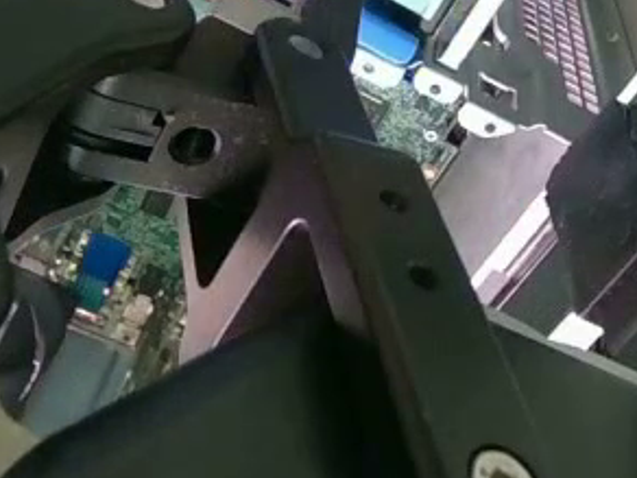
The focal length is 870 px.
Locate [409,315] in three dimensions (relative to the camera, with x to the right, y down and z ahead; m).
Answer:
(0.008, 0.006, 0.074)

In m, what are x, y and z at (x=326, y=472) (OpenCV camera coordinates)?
(0.001, 0.017, 0.068)

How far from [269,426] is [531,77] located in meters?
0.193

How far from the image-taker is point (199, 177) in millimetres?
105

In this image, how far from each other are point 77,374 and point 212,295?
0.343m

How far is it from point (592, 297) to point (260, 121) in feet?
0.176

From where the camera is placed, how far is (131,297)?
463 millimetres

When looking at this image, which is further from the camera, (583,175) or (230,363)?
(583,175)

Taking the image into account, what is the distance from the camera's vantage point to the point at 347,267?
79 millimetres

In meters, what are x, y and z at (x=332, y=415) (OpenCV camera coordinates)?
(0.001, 0.014, 0.072)

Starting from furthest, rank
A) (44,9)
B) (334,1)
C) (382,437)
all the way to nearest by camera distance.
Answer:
1. (334,1)
2. (44,9)
3. (382,437)

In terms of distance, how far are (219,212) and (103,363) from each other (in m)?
0.351

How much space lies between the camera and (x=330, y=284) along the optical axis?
8.2 centimetres

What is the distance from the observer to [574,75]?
0.255 metres

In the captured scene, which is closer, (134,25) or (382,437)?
(382,437)

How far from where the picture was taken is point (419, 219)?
0.086m

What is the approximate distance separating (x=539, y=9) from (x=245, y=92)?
8.12 inches

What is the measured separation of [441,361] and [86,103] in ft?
0.161

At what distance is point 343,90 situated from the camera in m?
0.107

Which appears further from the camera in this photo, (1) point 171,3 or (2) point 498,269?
(2) point 498,269

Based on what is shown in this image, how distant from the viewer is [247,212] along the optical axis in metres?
0.109

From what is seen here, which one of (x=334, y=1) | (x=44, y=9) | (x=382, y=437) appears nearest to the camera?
(x=382, y=437)

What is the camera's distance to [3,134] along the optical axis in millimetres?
80
